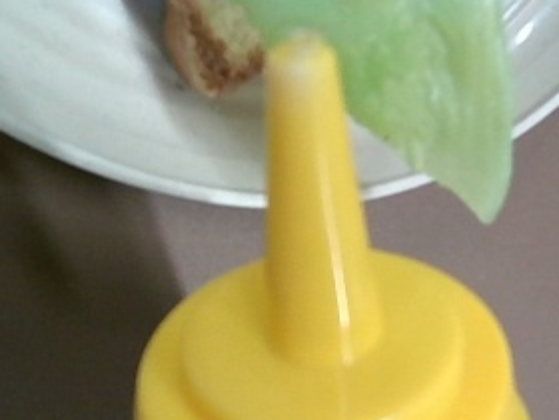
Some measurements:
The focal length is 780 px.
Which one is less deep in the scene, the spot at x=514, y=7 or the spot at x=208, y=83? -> The spot at x=208, y=83
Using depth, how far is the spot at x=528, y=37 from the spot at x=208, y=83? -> 7.9 cm
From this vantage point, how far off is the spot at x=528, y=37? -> 18.2 cm
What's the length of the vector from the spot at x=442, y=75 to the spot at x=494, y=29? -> 1.0 cm
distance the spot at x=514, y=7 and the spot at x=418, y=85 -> 7.8 cm
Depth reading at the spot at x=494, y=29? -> 11.7 cm
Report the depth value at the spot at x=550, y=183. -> 21.9 cm
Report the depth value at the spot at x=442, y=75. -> 11.8 cm
